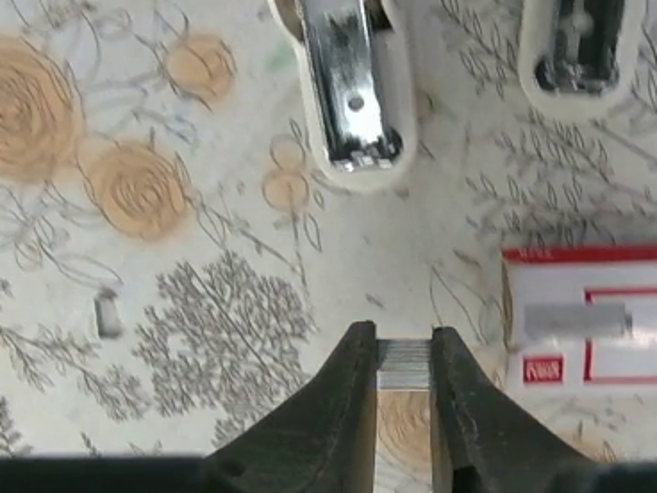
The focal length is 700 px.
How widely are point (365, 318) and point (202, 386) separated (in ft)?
0.183

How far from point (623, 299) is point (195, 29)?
12.8 cm

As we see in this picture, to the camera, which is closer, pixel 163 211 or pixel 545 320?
pixel 545 320

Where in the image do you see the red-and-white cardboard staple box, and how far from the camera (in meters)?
(648,317), 0.160 meters

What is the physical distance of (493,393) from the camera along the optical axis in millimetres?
100

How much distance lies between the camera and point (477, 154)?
17.8cm

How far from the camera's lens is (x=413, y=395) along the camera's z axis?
7.88 inches

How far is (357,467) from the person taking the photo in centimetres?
8.8

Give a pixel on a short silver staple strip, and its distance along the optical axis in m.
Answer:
(406,361), 0.156 m

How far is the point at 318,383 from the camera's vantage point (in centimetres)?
10.8

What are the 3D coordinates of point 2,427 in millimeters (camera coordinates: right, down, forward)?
(-104, 59, 236)

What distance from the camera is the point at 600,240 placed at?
0.176 meters

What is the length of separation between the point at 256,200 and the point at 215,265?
0.023 meters

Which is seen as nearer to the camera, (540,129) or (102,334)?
(540,129)

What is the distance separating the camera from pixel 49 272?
8.51 inches

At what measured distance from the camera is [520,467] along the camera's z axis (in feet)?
0.239

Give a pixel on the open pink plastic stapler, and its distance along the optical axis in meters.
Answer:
(336,70), 0.165 meters

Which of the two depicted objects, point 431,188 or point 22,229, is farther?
point 22,229

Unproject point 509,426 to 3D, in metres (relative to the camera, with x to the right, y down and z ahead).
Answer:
(0.023, 0.023, 0.088)

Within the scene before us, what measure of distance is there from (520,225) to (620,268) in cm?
2.9
